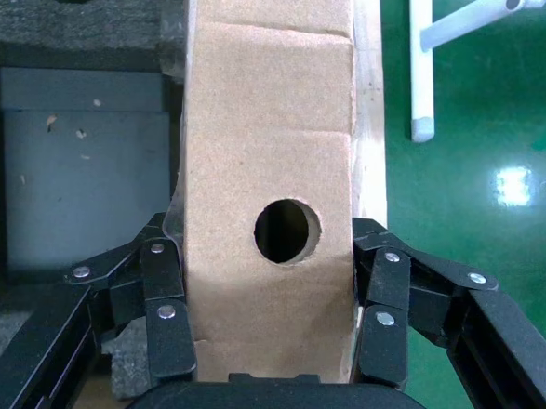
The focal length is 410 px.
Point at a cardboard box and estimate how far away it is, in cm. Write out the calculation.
Position in the image: (270, 102)
Endpoints: (184, 171), (350, 172)
Size in pixels = √((350 - 184)² + (172 - 171)²) = 166 px
Actual size ≈ 4.9 cm
Depth = focal length × actual size / size in pixels = 410 × 4.9 / 166 = 12.1 cm
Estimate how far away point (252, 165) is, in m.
0.116
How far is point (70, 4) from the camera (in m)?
0.329
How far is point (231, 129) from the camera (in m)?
0.116
